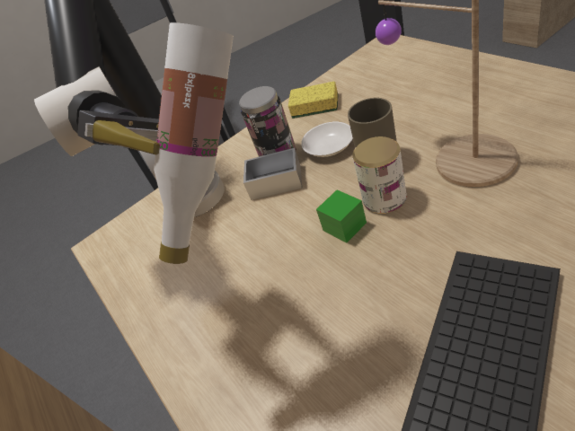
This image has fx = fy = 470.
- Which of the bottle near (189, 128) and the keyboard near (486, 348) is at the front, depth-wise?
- the bottle
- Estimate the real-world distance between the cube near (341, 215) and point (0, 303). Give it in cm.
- 190.4 centimeters
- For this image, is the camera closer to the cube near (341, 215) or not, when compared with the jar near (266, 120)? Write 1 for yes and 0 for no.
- 1
